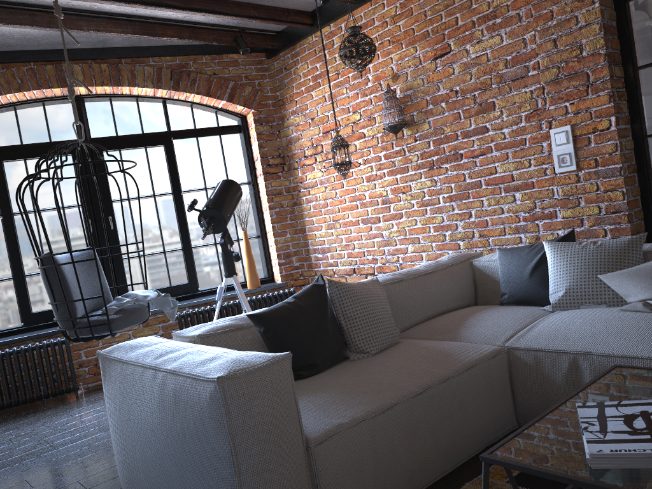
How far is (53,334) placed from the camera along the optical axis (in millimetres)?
4455

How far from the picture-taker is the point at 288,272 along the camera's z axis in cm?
527

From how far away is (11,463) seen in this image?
10.1ft

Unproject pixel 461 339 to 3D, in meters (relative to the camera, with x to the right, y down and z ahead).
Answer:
(0.64, 0.43, 2.67)

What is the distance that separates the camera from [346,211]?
4760mm

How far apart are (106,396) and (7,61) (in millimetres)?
3359

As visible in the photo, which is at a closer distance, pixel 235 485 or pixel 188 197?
pixel 235 485

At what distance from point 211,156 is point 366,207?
38926 millimetres

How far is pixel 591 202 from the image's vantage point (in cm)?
320

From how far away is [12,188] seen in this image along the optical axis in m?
37.7

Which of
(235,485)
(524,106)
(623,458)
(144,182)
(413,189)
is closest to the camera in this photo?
(623,458)

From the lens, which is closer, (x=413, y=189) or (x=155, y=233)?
(x=413, y=189)

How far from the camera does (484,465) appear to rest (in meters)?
1.35

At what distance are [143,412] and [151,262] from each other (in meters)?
40.9

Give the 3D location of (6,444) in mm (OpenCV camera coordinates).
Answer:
(-1946, 1194, 3441)

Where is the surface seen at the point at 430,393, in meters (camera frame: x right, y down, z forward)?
(0.39, 0.54, 2.09)

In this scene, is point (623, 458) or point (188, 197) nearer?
point (623, 458)

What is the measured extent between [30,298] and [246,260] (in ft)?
125

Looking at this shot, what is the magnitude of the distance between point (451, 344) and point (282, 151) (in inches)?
126

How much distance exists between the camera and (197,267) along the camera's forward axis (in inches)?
1648

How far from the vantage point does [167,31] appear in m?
4.36

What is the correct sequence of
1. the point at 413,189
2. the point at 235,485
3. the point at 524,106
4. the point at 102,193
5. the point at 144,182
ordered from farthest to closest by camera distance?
1. the point at 144,182
2. the point at 102,193
3. the point at 413,189
4. the point at 524,106
5. the point at 235,485

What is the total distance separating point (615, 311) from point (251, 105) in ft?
12.0
